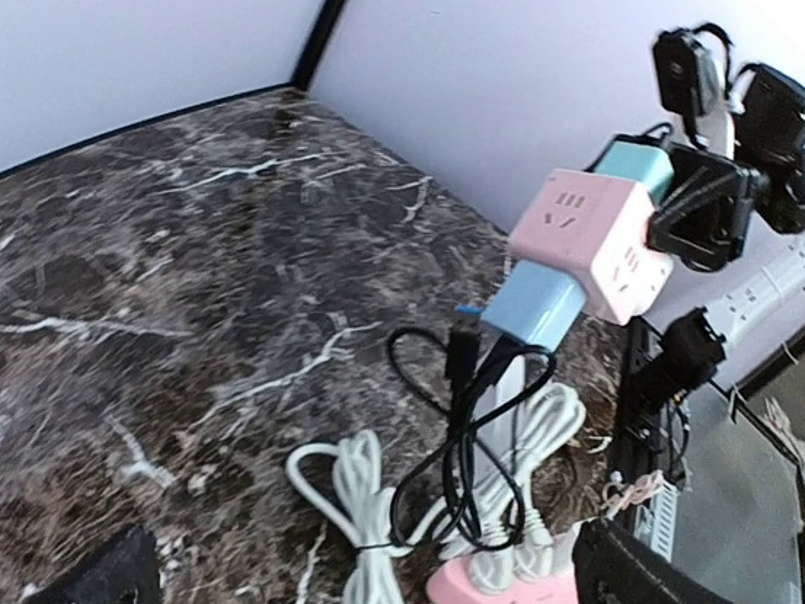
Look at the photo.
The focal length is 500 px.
The distance separating the light blue plug at (540, 299) from the fingertips is 18 cm.
